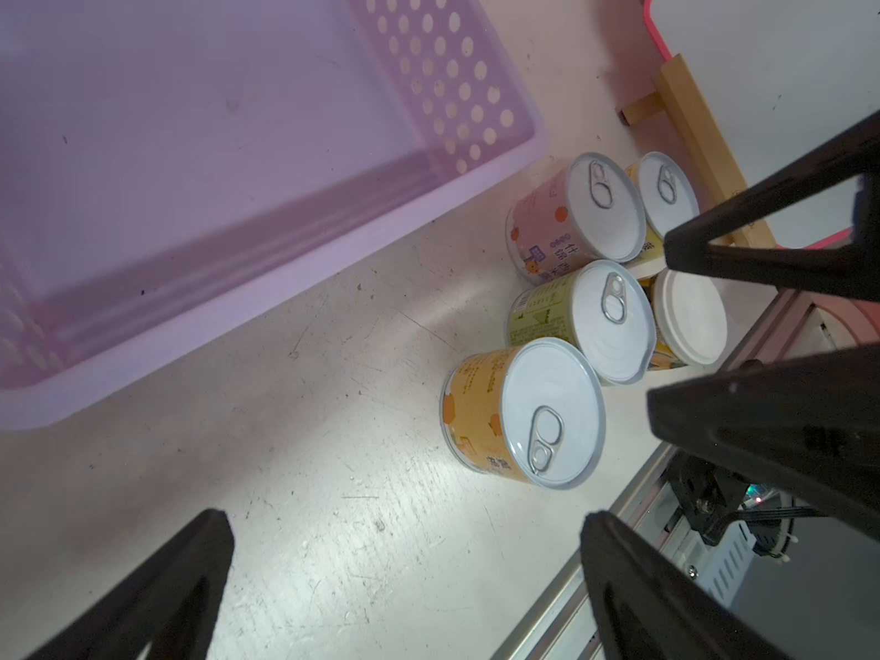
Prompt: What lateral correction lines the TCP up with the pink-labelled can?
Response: 110 millimetres right

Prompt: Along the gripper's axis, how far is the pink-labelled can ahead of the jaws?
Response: ~174 millimetres

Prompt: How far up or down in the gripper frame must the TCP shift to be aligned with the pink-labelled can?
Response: 34 millimetres up

